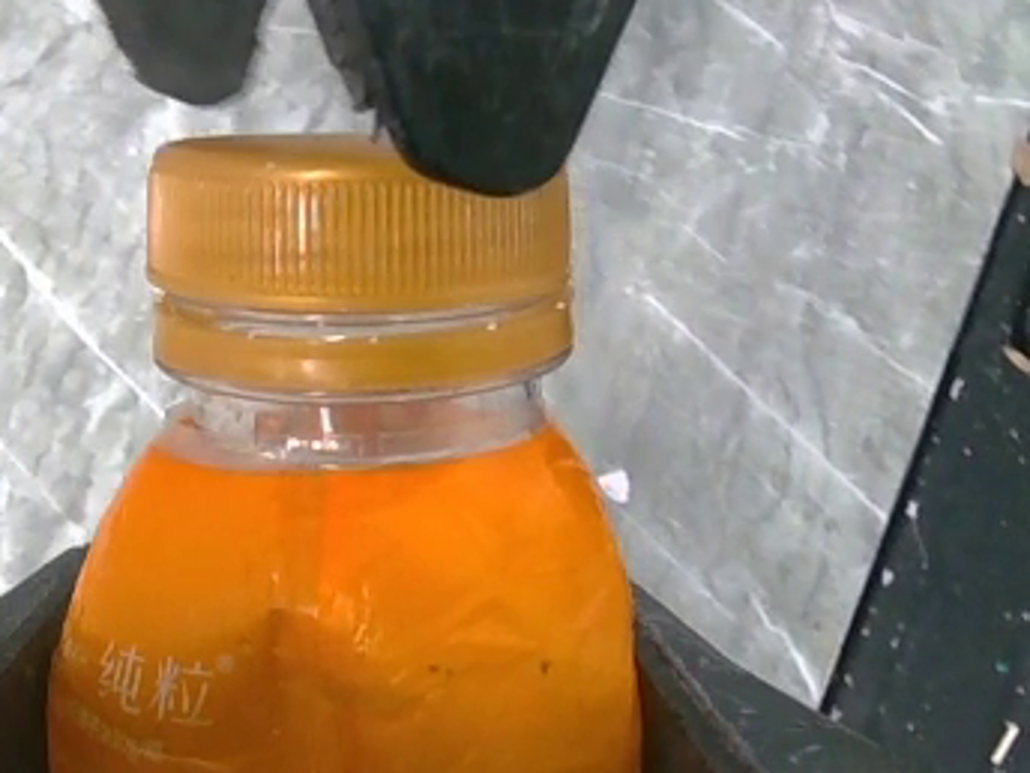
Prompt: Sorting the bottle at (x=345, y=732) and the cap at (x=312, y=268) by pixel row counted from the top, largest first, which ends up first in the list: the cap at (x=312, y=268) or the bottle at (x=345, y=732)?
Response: the bottle

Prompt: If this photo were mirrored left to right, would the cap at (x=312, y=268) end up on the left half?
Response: no

